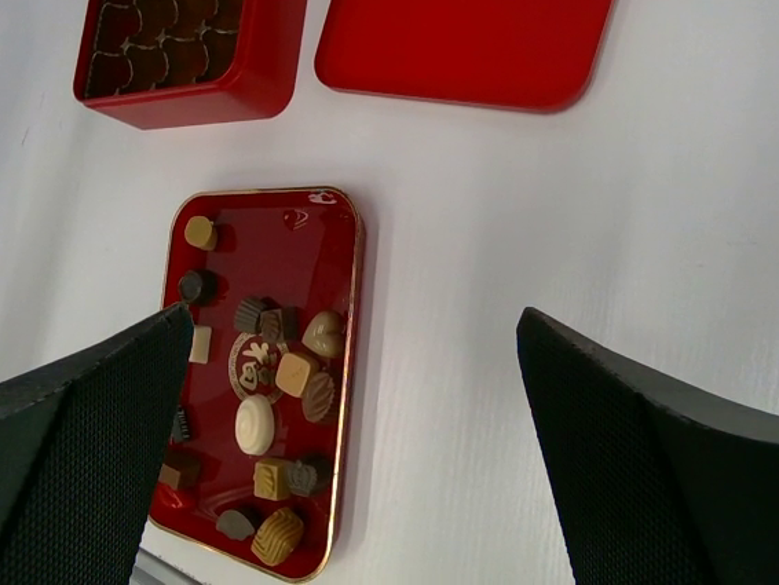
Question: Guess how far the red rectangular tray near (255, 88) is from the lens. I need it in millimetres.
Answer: Approx. 368 mm

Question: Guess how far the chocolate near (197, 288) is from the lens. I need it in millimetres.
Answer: Approx. 391 mm

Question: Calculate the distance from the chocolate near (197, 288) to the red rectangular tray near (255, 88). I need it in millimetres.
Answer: Approx. 147 mm

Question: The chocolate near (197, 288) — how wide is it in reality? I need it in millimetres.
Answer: Approx. 28 mm

